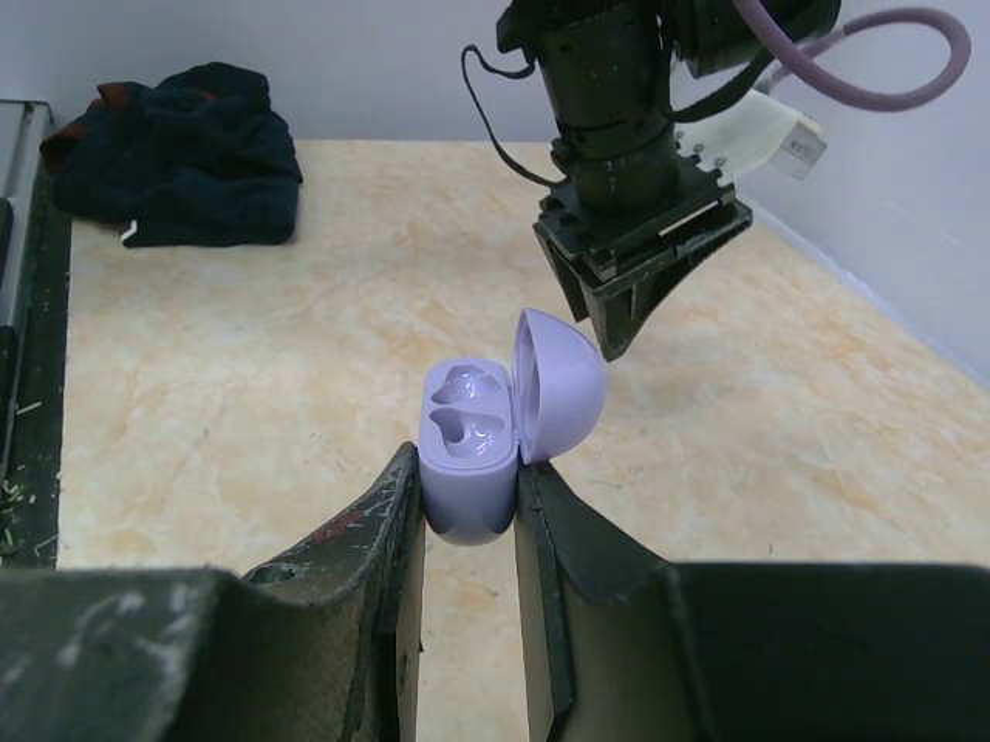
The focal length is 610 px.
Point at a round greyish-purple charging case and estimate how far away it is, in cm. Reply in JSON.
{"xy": [486, 421], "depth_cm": 12.9}
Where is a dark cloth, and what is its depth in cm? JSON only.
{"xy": [187, 158], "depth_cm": 47.9}
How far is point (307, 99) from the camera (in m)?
0.688
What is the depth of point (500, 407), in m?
0.132
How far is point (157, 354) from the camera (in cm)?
38.2
